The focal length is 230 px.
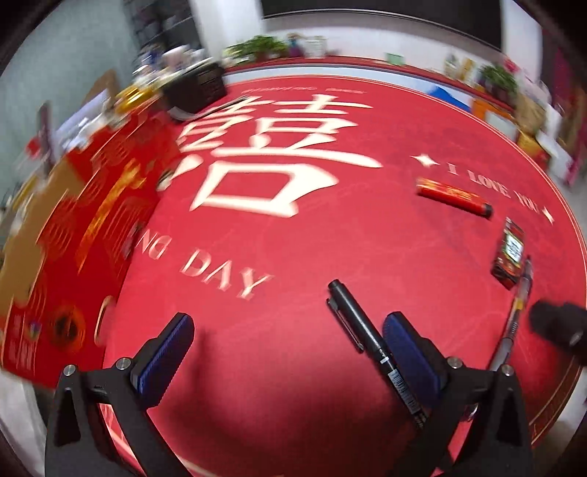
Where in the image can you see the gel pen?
(516, 315)

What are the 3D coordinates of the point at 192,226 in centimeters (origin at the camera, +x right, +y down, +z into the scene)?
(-7.9, -2.0, 17.3)

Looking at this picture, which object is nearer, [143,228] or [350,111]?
[143,228]

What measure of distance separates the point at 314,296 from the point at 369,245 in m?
0.05

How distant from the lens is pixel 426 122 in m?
0.24

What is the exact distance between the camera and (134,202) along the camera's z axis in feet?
0.55

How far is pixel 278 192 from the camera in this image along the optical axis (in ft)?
0.59

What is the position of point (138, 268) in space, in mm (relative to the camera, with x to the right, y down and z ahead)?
(-124, 15, 157)

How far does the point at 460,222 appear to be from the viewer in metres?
0.14

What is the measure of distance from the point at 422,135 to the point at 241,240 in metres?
0.25

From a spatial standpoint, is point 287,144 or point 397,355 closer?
point 397,355

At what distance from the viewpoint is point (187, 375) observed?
10.7 centimetres

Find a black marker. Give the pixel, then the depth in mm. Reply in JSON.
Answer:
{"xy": [361, 336], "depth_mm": 104}

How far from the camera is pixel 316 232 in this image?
152 millimetres

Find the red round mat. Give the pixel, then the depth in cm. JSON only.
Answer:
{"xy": [293, 239], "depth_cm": 15.1}

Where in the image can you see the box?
(510, 251)

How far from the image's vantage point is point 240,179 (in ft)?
0.65

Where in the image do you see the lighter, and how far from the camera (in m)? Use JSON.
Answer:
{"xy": [455, 196], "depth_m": 0.144}

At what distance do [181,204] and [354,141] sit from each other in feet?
0.62

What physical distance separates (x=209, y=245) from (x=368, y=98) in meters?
0.34

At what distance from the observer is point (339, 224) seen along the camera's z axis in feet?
0.50
